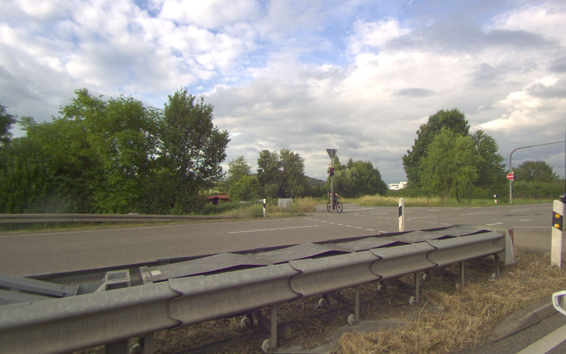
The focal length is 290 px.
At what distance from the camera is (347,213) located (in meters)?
17.2

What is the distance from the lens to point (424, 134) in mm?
40090

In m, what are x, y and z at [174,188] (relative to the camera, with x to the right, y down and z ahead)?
(-6.40, 0.54, 16.81)

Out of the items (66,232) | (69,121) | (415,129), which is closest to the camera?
(66,232)

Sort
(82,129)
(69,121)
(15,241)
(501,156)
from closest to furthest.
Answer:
(15,241), (69,121), (82,129), (501,156)

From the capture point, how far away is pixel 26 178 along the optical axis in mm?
13627

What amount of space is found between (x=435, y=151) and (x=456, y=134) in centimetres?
347

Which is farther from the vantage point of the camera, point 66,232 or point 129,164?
point 129,164

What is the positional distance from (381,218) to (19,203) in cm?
1678

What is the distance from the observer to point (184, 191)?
55.3ft

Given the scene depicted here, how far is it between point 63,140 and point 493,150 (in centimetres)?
4468

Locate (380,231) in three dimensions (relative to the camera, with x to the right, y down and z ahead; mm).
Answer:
(3188, 1684, 9722)

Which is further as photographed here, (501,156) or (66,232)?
(501,156)

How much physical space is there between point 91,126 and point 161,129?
3.68 meters

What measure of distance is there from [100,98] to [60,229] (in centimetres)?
677

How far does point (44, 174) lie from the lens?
14274 millimetres

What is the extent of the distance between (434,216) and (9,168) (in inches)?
814

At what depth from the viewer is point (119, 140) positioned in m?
14.0

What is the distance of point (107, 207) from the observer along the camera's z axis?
14524 mm

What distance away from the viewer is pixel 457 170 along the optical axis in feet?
107

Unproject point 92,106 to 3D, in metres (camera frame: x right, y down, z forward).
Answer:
(-9.78, -3.52, 14.71)

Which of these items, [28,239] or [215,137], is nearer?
[28,239]

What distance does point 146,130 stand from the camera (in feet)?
52.9
